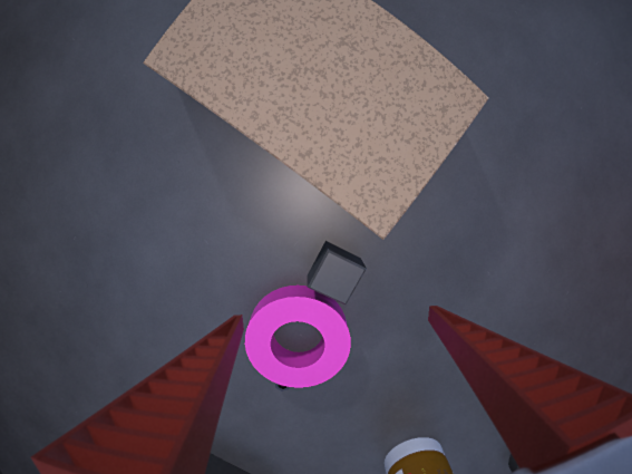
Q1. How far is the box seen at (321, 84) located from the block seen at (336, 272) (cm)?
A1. Looks like 9.5 centimeters.

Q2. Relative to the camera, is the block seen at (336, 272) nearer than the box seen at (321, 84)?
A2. No

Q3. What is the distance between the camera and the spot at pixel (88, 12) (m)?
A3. Estimated at 0.165 meters.

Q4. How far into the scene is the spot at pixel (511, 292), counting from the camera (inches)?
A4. The camera is 8.4 inches from the spot at pixel (511, 292).

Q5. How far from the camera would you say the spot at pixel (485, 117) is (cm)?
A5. I'd say 18.8 centimeters.

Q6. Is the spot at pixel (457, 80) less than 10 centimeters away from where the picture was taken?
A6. No

